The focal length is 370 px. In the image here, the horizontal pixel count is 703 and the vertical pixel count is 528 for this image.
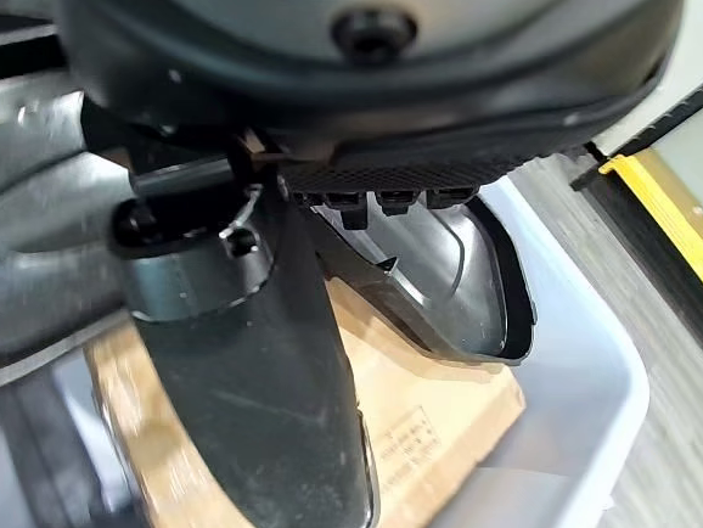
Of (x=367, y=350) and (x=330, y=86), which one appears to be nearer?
(x=330, y=86)

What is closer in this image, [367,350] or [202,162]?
[202,162]

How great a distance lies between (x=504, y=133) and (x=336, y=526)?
0.334 ft

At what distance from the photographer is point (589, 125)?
0.185ft

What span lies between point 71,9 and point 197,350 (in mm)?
50

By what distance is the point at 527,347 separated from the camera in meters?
0.280

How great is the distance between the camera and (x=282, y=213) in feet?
0.215

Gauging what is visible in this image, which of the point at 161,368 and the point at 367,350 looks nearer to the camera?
the point at 161,368

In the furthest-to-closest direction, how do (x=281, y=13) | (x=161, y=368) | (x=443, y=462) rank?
(x=443, y=462) → (x=161, y=368) → (x=281, y=13)

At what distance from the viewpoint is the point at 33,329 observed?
0.596ft

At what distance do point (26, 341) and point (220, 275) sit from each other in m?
0.186

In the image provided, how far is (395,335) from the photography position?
0.253 meters

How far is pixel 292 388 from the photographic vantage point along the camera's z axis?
72mm

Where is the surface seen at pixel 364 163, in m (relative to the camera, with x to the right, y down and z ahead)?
(0.002, -0.018, 0.066)

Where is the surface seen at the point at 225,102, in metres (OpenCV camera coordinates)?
(-0.017, -0.022, 0.052)

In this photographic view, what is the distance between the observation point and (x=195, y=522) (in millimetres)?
180

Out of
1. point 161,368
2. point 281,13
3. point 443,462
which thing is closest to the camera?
point 281,13

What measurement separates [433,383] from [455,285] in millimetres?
75

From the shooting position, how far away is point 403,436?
232 mm

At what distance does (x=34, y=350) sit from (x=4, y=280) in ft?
0.148

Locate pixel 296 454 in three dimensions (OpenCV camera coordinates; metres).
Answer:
(-0.013, 0.043, 0.081)

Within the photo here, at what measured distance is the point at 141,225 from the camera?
2.38 inches

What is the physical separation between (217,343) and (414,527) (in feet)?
0.718
